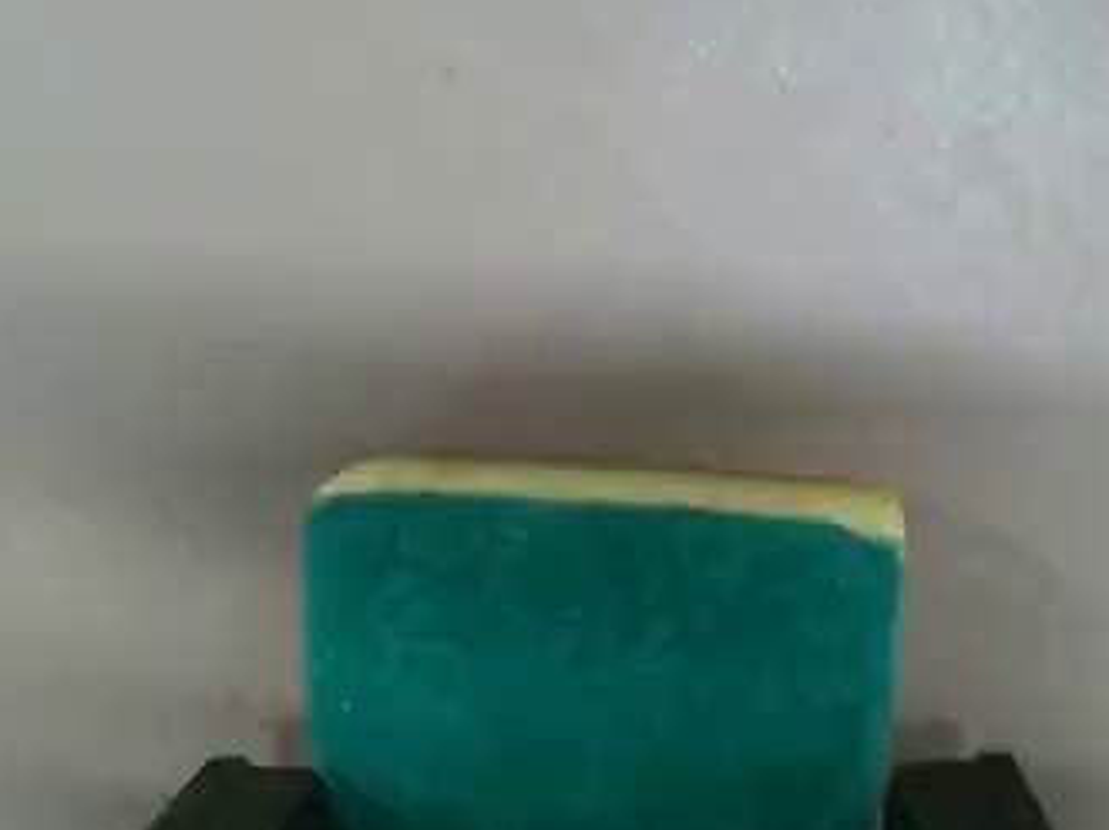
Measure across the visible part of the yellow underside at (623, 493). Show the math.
Real span ≈ 6.4 cm
Edges: (346, 472), (902, 515)
Span in the image = √((902 − 346)² + (515 − 472)²) = 558 px
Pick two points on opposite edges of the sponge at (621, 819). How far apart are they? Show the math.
Real span ≈ 5.9 cm
Edges: (341, 814), (872, 825)
Span in the image = √((872 − 341)² + (825 − 814)²) = 531 px
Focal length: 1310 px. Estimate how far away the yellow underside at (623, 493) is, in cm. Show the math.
Depth = focal length × real span ÷ span in the image = 1310 × 6.4 ÷ 558 = 15.0 cm
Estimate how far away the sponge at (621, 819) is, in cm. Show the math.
Depth = focal length × real span ÷ span in the image = 1310 × 5.9 ÷ 531 = 14.6 cm
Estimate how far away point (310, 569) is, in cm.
14.5
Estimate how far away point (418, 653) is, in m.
0.14
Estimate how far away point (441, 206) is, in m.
0.17
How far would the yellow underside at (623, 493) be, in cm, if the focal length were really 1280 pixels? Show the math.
Depth = focal length × real span ÷ span in the image = 1280 × 6.4 ÷ 558 = 14.7 cm
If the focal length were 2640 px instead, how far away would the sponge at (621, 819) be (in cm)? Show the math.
Depth = focal length × real span ÷ span in the image = 2640 × 5.9 ÷ 531 = 29.3 cm
